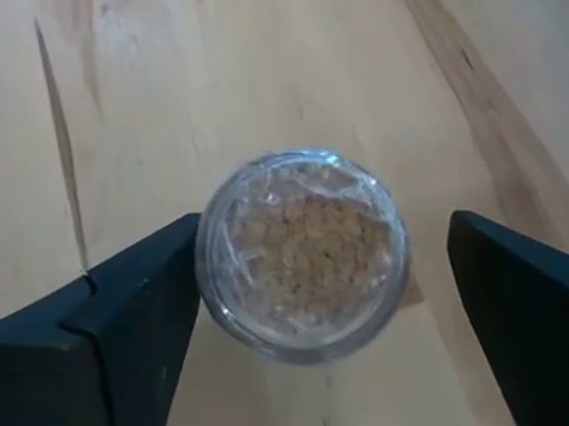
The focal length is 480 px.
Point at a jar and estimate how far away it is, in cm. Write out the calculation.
Pixel: (302, 256)
Endpoints: (195, 257), (409, 257)
Size in pixels = 409 − 195 = 214 px
Actual size ≈ 3.8 cm
Distance = focal length × actual size ÷ size in pixels = 480 × 3.8 ÷ 214 = 8.5 cm
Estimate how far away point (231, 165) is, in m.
0.145
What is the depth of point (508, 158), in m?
0.146
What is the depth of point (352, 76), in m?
0.155
